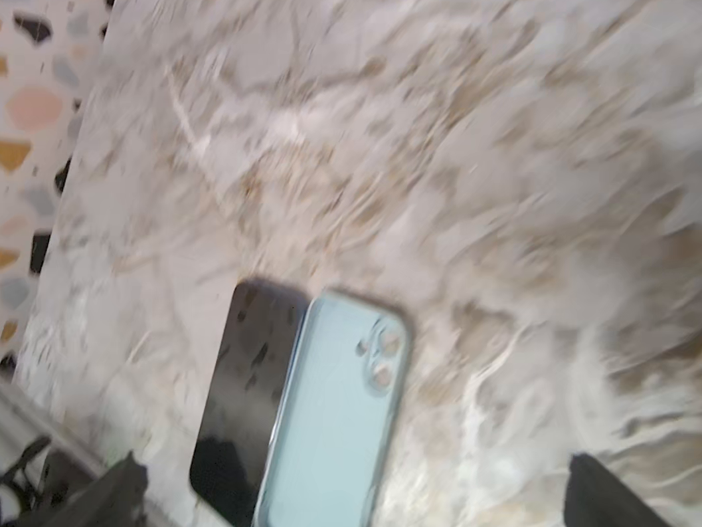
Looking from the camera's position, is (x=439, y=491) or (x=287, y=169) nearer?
(x=439, y=491)

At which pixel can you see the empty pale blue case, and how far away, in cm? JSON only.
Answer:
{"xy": [333, 438], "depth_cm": 28.2}

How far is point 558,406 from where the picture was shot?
0.216 metres

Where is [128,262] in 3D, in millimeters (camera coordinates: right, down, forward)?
(-217, -3, 440)

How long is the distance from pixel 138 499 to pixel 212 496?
252 millimetres

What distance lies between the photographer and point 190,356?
1.210 feet

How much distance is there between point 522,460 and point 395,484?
7.2cm

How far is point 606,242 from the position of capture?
21.3cm

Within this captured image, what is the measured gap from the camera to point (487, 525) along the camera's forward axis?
0.227m

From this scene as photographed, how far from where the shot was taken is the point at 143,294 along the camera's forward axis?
0.418 meters

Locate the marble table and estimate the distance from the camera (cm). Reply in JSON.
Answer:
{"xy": [554, 107], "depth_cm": 23.4}

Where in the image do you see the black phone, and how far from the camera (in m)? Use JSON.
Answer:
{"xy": [247, 405], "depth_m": 0.318}

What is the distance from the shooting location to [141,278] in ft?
1.389

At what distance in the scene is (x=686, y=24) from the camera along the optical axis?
0.204 m

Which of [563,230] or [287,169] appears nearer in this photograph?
[563,230]

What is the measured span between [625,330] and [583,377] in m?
0.028

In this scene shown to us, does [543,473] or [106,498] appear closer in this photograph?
[106,498]

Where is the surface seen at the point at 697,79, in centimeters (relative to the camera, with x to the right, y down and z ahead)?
(16.0, -8.0, 19.9)

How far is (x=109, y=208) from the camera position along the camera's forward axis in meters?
0.475

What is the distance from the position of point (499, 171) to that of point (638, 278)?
8.5 cm
